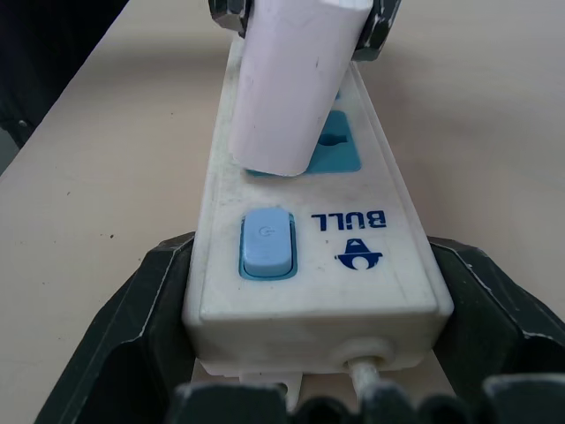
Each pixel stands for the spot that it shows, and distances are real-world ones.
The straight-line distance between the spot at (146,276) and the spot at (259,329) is 1 inch.
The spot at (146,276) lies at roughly 3 inches from the camera.
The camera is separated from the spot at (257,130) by 3 inches.
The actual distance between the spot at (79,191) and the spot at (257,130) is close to 4 inches.
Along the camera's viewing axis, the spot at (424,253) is 3 inches out.
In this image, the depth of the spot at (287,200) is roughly 4 inches.
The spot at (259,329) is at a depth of 3 inches.
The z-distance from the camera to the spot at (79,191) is 6 inches.
